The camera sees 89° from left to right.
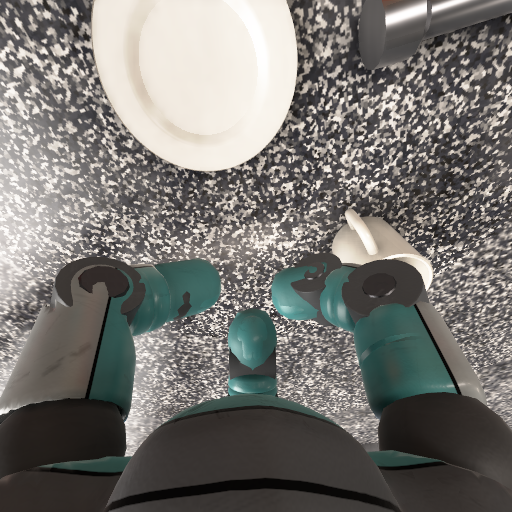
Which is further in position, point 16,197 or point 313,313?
point 16,197

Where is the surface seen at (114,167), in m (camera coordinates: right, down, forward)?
(-0.159, -0.100, 0.291)

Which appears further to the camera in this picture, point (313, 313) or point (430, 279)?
point (430, 279)

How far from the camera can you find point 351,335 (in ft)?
1.560

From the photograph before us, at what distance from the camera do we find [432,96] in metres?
0.263

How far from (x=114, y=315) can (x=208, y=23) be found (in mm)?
264

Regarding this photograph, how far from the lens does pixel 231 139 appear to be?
10.58 inches

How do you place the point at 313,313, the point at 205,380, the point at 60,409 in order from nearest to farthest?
the point at 60,409
the point at 313,313
the point at 205,380

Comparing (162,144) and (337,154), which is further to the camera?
(337,154)

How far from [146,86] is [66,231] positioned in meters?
0.211

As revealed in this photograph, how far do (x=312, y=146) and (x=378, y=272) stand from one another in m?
0.242

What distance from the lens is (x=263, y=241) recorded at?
353mm

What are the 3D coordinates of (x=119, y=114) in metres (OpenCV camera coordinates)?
(-0.133, -0.138, 0.251)

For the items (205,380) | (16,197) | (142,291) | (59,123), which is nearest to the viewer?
(142,291)

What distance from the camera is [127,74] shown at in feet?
0.769

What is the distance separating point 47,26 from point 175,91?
112 mm

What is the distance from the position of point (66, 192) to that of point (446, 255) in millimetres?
514

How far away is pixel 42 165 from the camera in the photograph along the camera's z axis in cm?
28.7

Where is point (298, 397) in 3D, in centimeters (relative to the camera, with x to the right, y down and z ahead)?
(9.8, 32.7, 59.6)

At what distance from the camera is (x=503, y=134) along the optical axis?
28.6 centimetres

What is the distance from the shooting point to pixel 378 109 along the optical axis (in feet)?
0.878

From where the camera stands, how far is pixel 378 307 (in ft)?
0.234

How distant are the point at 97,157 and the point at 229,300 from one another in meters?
0.258
